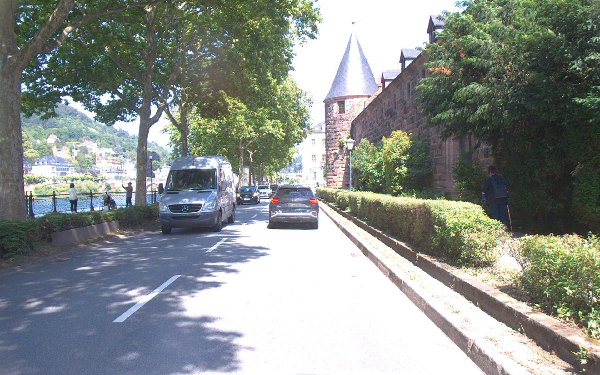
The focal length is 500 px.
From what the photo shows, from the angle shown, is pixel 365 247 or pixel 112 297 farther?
pixel 365 247

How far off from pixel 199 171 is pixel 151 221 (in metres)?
4.88

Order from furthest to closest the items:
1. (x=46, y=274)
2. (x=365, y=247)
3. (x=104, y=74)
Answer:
(x=104, y=74), (x=365, y=247), (x=46, y=274)

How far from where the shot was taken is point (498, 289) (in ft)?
18.8

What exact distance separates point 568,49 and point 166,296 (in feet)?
28.1

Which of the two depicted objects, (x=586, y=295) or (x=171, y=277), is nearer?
(x=586, y=295)

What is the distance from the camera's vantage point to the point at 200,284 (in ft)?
25.5

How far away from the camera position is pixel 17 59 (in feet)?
49.4

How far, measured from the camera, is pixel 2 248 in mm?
10400

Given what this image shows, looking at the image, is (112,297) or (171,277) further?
(171,277)

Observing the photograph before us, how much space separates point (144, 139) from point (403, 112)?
60.5 ft

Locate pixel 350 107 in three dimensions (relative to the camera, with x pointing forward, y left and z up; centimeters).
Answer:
(6271, -560, 915)

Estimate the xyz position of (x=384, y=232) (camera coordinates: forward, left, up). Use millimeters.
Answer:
(12400, -1959, -1136)

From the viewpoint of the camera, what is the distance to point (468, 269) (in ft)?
23.0

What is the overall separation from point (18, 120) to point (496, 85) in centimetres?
1355

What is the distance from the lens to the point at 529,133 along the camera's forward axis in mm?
13342

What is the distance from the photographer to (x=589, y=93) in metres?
9.82

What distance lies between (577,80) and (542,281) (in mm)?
7720

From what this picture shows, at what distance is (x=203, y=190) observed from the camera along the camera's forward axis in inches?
680

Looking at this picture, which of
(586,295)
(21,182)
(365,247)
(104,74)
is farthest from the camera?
(104,74)

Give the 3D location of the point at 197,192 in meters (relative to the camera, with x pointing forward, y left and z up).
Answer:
(17.11, 3.63, -0.24)

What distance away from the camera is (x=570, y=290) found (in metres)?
4.53

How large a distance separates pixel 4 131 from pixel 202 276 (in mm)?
10085
